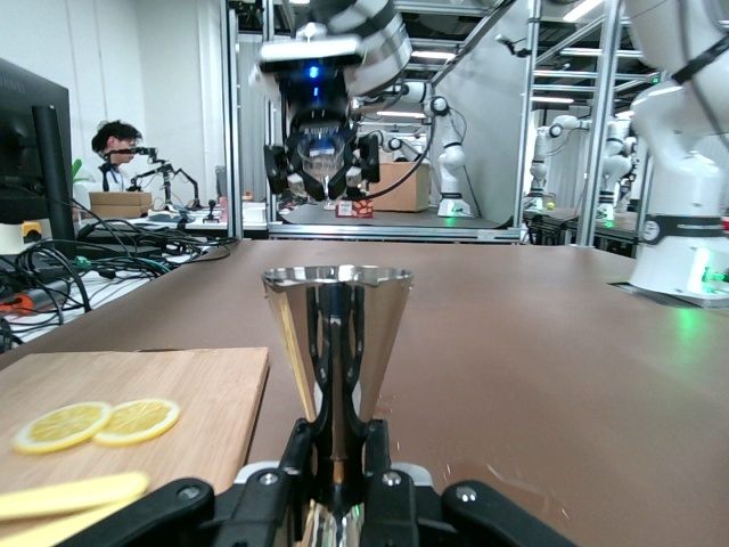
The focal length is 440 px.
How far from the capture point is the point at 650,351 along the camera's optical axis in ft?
1.78

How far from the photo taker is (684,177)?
76.1 centimetres

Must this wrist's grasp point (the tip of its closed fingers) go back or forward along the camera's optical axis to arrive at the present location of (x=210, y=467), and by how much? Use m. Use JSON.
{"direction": "forward", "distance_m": 0.110}

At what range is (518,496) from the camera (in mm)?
281

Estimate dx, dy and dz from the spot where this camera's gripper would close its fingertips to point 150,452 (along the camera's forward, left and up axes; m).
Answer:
(0.119, 0.130, -0.051)

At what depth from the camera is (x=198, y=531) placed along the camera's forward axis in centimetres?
10.5

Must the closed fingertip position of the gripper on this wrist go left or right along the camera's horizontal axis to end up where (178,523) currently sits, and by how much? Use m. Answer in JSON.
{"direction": "left", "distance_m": 0.034}

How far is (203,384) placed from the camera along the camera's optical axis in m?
0.38

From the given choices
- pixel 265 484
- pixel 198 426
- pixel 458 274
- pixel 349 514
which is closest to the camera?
pixel 265 484

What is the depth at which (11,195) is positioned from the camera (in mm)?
868

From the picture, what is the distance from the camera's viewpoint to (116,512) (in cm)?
10.2

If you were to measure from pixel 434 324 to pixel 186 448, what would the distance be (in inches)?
15.94

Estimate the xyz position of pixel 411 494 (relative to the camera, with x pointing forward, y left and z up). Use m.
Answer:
(0.112, -0.011, -0.055)

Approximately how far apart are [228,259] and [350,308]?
1.06 m

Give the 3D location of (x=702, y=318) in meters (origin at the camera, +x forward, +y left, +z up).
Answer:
(0.688, -0.525, -0.063)

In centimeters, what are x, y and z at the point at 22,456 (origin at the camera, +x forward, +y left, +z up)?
(27.4, 21.6, -11.1)

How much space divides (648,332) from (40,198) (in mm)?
1167

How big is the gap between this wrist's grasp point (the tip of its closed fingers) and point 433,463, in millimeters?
175

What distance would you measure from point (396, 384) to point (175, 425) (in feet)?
0.68

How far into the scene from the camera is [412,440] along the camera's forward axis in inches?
13.43

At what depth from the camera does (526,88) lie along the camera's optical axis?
1.99 metres

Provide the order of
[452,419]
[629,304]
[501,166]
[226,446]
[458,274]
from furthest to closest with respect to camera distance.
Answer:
[501,166]
[458,274]
[629,304]
[452,419]
[226,446]

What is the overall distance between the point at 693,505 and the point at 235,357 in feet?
1.26

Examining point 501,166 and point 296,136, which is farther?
point 501,166

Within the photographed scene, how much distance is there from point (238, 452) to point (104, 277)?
0.75 meters

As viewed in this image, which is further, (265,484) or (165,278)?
(165,278)

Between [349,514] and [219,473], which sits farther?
[219,473]
